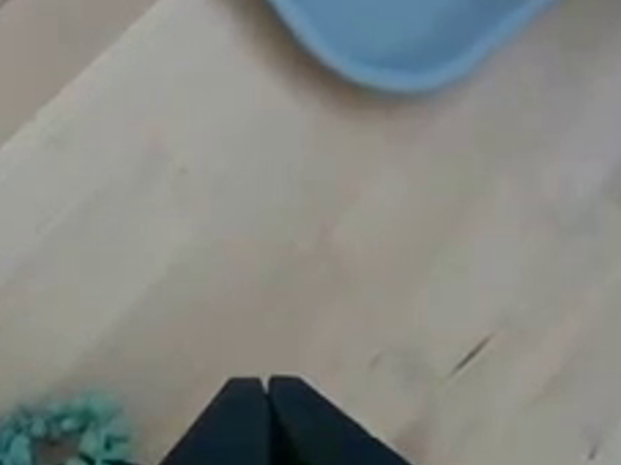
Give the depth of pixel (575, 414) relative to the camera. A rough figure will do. 492 mm.
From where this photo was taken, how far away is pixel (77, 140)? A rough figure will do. 403 mm.
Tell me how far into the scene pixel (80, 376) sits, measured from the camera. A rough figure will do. 391 mm.
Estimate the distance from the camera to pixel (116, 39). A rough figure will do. 416 mm.
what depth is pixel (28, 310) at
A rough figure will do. 385 mm.
